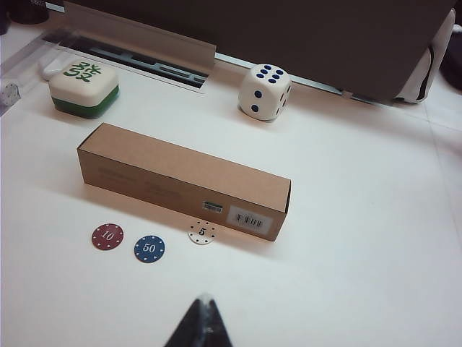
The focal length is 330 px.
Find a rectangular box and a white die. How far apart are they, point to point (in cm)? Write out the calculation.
Rectangular box: at (184, 181), depth ≈ 43.4 cm
White die: at (266, 92), depth ≈ 61.8 cm
Gap in the image plane ≈ 20.5 cm
Depth gap = 61.8 − 43.4 = 18.4 cm
Straight-line distance = √(gap in the image plane² + depth gap²) = √(20.5² + 18.4²) = 27.5 cm
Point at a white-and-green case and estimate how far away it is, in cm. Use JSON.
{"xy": [84, 88], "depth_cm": 54.3}
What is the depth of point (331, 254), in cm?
47.6
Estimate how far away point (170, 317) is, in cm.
38.0
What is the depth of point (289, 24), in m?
0.690
